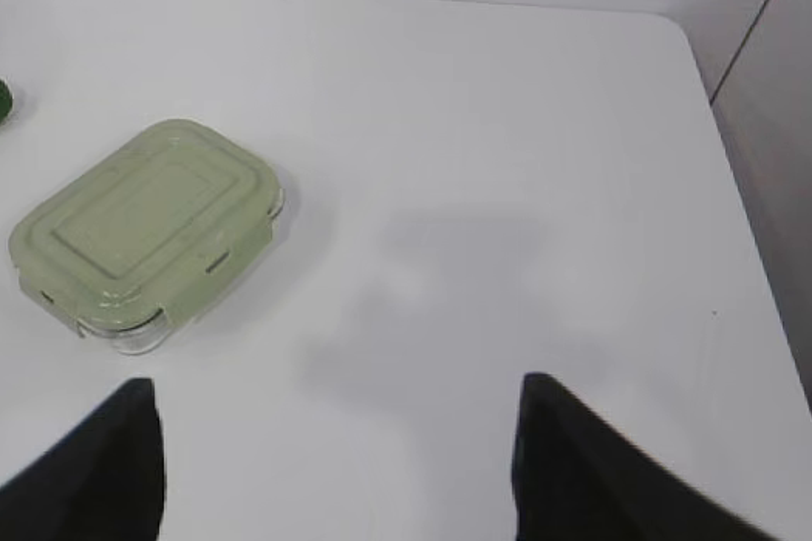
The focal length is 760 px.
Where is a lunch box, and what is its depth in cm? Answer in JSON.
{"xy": [147, 227], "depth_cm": 41.6}
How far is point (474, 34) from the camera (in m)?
0.62
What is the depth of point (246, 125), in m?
0.55
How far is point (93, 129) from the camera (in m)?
0.54
